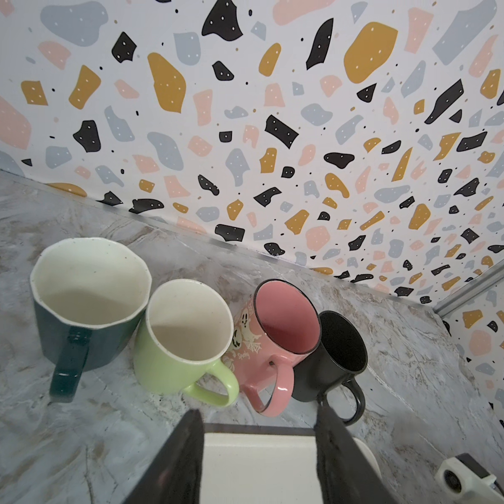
Left of the end effector or right of it, where's the handle at (71, 361)? Answer in a sentence. -> Compared with the jaws, the handle at (71, 361) is off to the left.
Find the left/right offset of the pink mug at (262, 334) relative to the tips of the gripper. (Unit: millimeters) A rough figure will do. Answer in a sentence. -> Centering the tool tip on the pink mug at (262, 334) calls for a sideways translation of 4 mm right.
Tell me how much farther the gripper must advance to line up with the pink mug at (262, 334). (Unit: millimeters) A rough figure will do. Answer in a sentence. -> Looking down the gripper's axis, the fingertips are behind the pink mug at (262, 334) by 158 mm.
Find the depth of the handle at (71, 361). (Unit: millimeters) A rough figure will do. Answer in a sentence. -> The handle at (71, 361) is at a depth of 197 mm.
